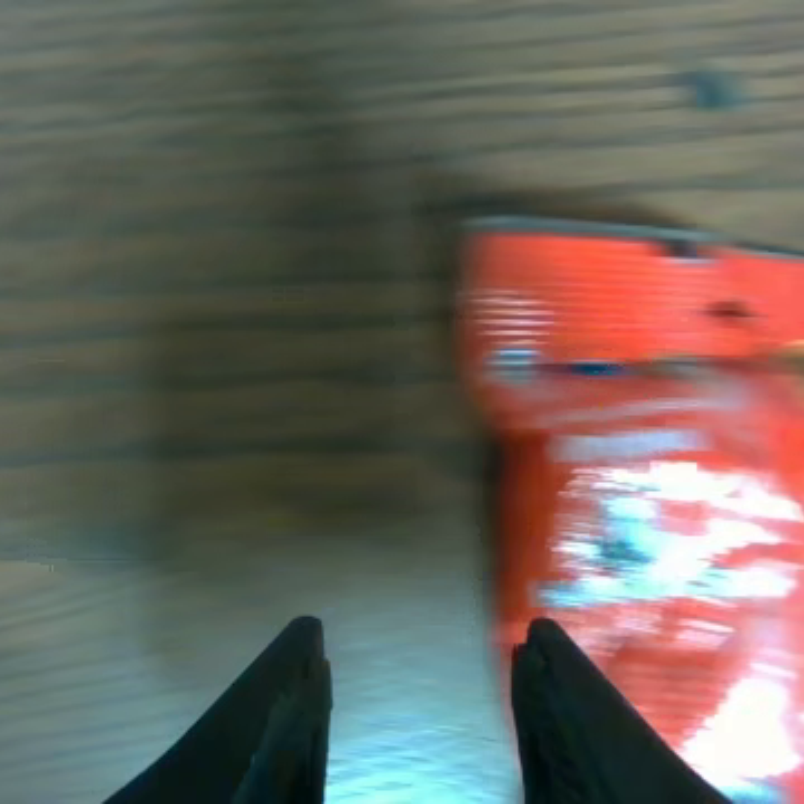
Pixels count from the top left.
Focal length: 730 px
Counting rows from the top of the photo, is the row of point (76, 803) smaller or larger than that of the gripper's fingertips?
Larger.
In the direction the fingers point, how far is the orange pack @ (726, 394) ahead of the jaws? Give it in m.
0.06 m.
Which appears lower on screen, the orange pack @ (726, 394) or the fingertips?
The fingertips.
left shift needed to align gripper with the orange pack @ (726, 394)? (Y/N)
N.
